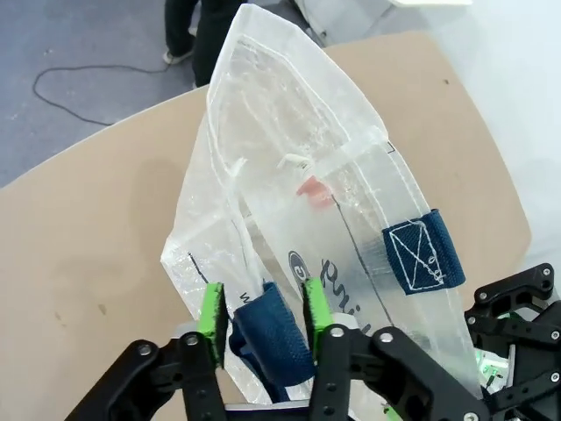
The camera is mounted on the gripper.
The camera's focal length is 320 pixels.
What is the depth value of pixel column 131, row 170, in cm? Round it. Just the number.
35
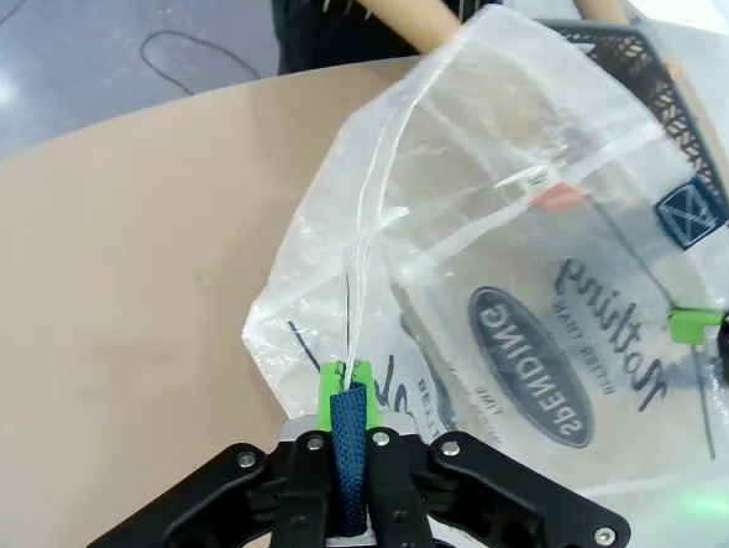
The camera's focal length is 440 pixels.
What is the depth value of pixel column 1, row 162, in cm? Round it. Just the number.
32
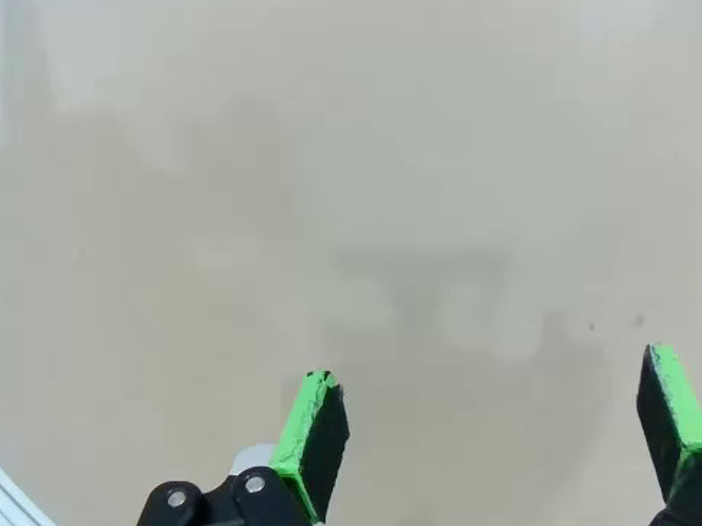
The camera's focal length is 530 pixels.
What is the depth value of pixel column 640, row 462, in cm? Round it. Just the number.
23
